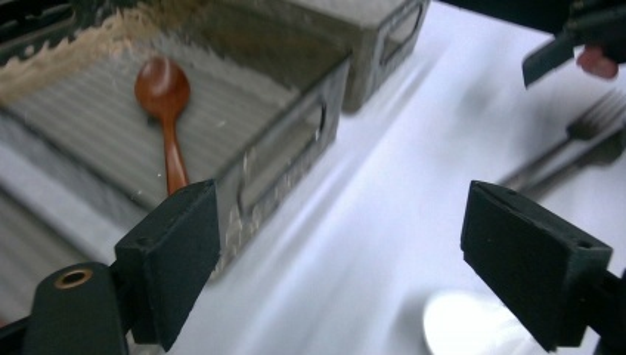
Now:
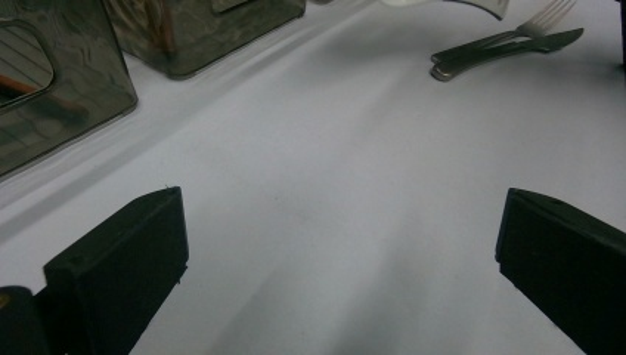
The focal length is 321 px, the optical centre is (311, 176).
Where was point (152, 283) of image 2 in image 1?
on the gripper
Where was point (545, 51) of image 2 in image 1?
[603, 165]
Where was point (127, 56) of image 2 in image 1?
hidden
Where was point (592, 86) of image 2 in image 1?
out of view
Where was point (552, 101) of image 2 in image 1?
out of view
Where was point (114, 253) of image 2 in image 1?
on the gripper
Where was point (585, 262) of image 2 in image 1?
on the gripper
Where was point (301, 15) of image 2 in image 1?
[332, 141]
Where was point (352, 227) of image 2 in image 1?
out of view
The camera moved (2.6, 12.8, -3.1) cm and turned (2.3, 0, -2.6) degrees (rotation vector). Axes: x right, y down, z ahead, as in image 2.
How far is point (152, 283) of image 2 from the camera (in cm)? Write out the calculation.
In image 1: it moves with the camera, so can't triangulate
Depth ≈ 7.2 cm
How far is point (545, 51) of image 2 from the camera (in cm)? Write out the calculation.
In image 1: (603, 165)
Lens distortion: small
With the camera's turn undone = (603, 165) rotated by (-2.3, 0, 2.6) degrees = (603, 191)
Shift in y = 191 - 51 = 140 px
Pixels from centre = 191 - 176 = 15 px
Depth = (focal length * move down - pixels from centre * move ahead) / shift = (321 * 12.8 - 15 * (-3.1)) / 140 = (4108.8 - (-46.5)) / 140 = 4155.3 / 140 = 29.7 cm
